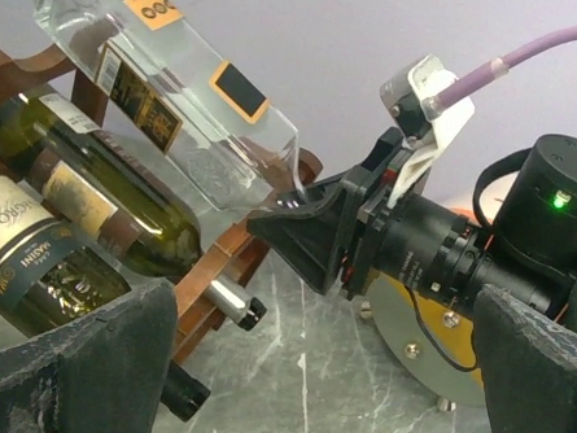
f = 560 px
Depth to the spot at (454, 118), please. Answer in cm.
30.1 cm.
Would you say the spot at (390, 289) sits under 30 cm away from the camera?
No.
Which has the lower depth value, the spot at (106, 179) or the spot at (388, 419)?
The spot at (106, 179).
